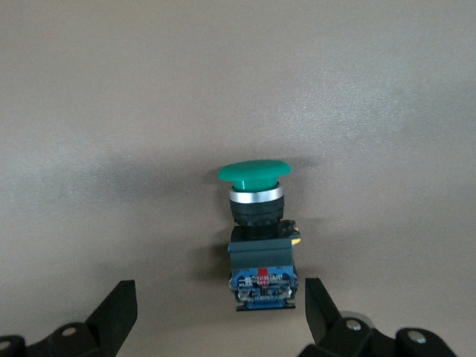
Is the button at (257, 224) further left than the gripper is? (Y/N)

N

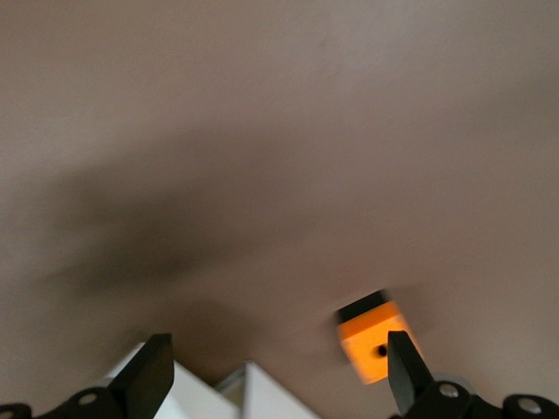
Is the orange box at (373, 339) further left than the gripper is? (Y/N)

N

